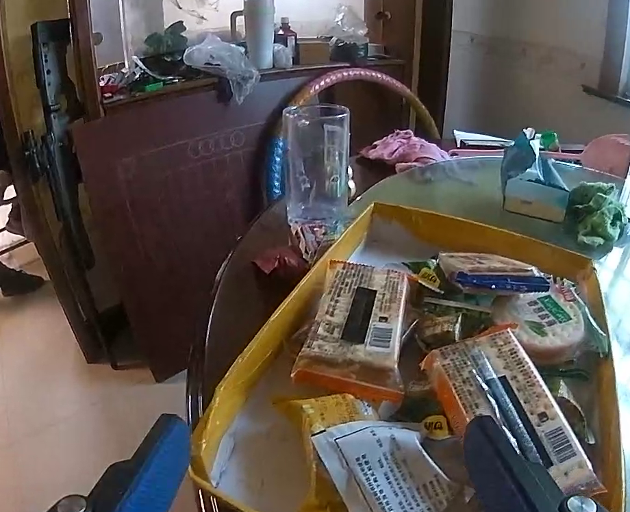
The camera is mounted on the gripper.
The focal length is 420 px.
Q1. Tell me the distance from the viewpoint to point column 395, row 330. No need to be exact. Don't use digits.
A1. two hundred fifty-three millimetres

Q2. Tell me if point column 144, row 40 is beyond 500 millimetres from the camera.
A2. yes

Q3. Depth to point column 545, row 174, please. No need to be exact. Don't use digits.
A3. four hundred eighty-five millimetres

Q4. what depth is point column 74, row 176 at
No need to be exact. Don't use digits.
A4. one thousand forty-five millimetres

